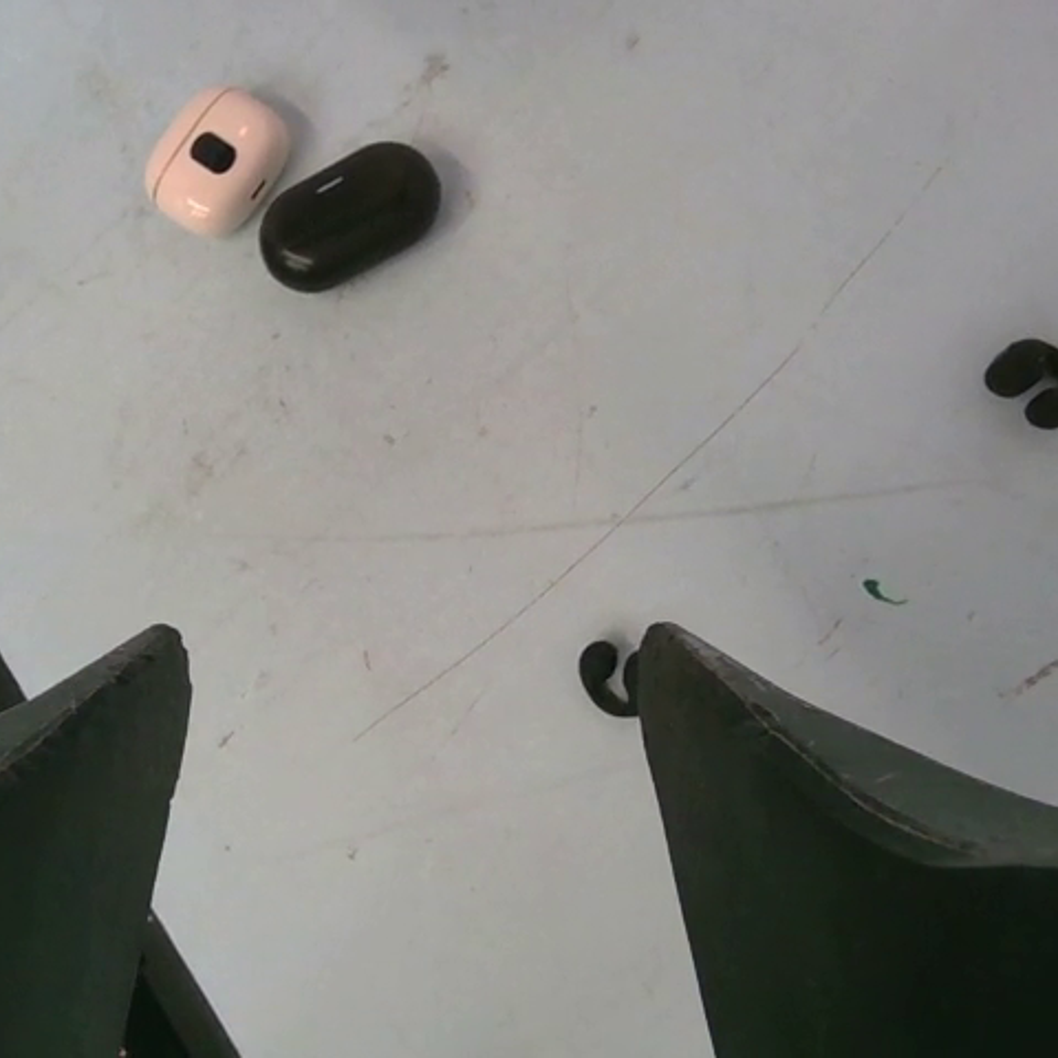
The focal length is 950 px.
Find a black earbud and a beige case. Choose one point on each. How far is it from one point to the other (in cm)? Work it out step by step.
Black earbud: at (1032, 364), depth ≈ 27.1 cm
Beige case: at (208, 199), depth ≈ 34.1 cm
Gap in the image plane ≈ 26.2 cm
Depth gap = 34.1 − 27.1 = 7.0 cm
Distance = √(gap in the image plane² + depth gap²) = √(26.2² + 7.0²) = 27.1 cm
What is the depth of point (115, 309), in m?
0.371
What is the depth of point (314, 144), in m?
0.357
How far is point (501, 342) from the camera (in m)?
0.324
